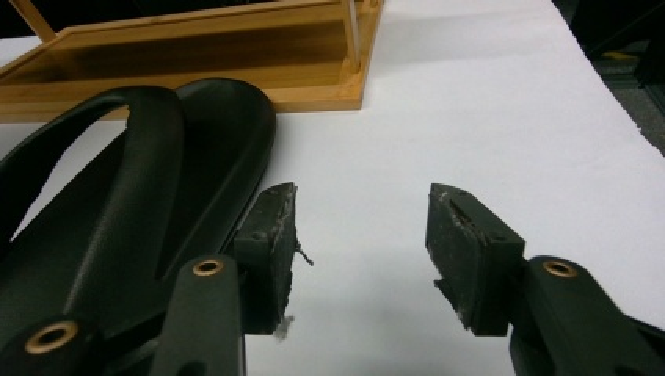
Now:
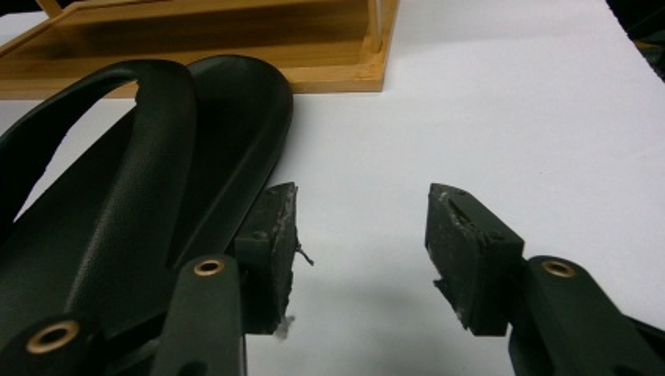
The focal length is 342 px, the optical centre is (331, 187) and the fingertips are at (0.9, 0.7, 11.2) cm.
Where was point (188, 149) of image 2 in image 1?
[176, 169]
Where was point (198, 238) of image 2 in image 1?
[186, 251]
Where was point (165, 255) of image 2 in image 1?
[155, 267]
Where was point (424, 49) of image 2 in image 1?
[400, 68]
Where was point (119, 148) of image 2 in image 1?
[111, 169]
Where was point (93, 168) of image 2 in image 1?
[86, 189]
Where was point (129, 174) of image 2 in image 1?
[120, 194]
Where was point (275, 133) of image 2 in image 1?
[258, 152]
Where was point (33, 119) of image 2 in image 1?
[30, 145]
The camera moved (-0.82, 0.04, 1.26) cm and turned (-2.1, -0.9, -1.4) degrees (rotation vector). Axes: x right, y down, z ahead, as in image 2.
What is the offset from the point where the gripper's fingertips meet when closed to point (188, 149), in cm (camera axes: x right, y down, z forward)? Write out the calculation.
Match in image 1: (176, 169)
Lens distortion: small
Corrected for the turn = (176, 169) rotated by (2.1, 0.9, 1.4) degrees = (183, 153)
Parallax in x = 183 - 188 = -5 px, too small to triangulate
Depth ≈ 15.1 cm
Right of the camera = (x - centre x) * depth / focal length = (188 - 331) * 15.1 / 342 = -6.3 cm
Down from the camera = (y - centre y) * depth / focal length = (149 - 187) * 15.1 / 342 = -1.7 cm
Offset = (right, down, depth) - fingertips = (-6.3, -1.7, 15.1) - (0.9, 0.7, 11.2) = (-7.2, -2.4, 3.9) cm
If I closed now, would that point be between the fingertips? no
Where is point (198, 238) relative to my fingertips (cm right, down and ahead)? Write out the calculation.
Match in image 1: (186, 251)
Lens distortion: small
Corrected for the turn = (186, 251) rotated by (2.1, 0.9, 1.4) degrees = (192, 234)
Parallax in x = 192 - 198 = -6 px, too small to triangulate
Depth ≈ 14.5 cm
Right of the camera = (x - centre x) * depth / focal length = (198 - 331) * 14.5 / 342 = -5.6 cm
Down from the camera = (y - centre y) * depth / focal length = (238 - 187) * 14.5 / 342 = 2.2 cm
Offset = (right, down, depth) - fingertips = (-5.6, 2.2, 14.5) - (0.9, 0.7, 11.2) = (-6.5, 1.5, 3.3) cm
If I closed now, would that point be between the fingertips? no
